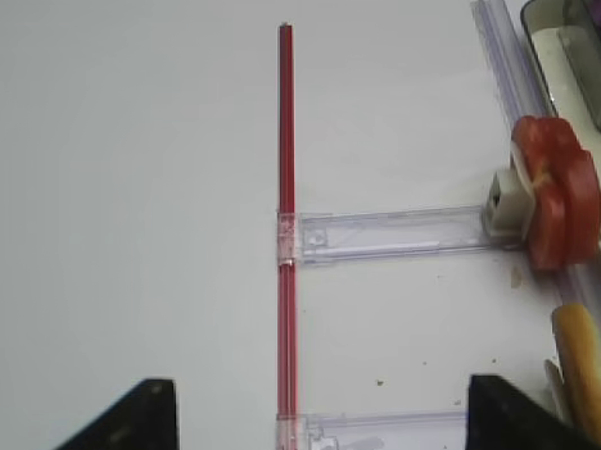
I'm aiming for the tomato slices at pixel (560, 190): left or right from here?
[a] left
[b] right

b

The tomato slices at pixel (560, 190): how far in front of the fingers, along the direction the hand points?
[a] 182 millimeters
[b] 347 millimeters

a

